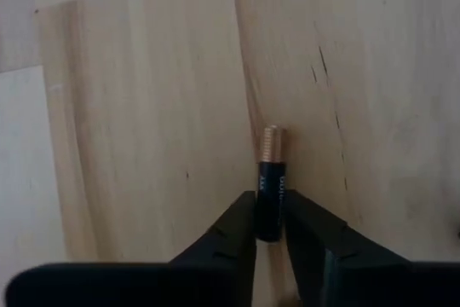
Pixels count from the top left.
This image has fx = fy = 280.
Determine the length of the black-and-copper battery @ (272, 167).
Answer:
Probably 1.7 inches.
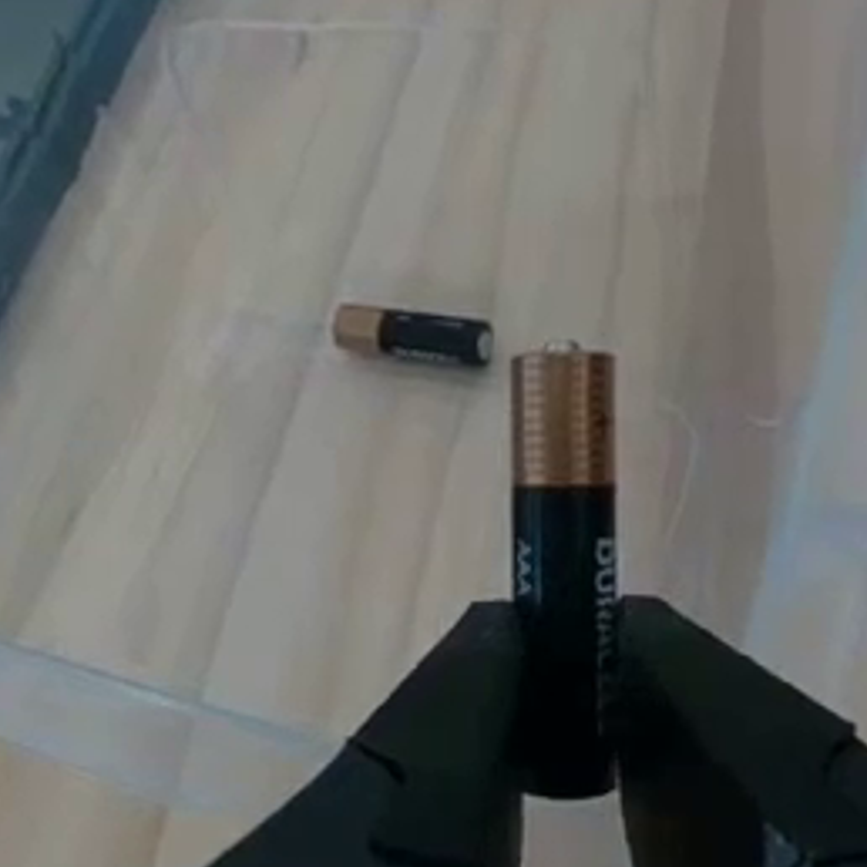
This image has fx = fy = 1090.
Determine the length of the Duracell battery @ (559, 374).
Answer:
Probably 1.7 inches.
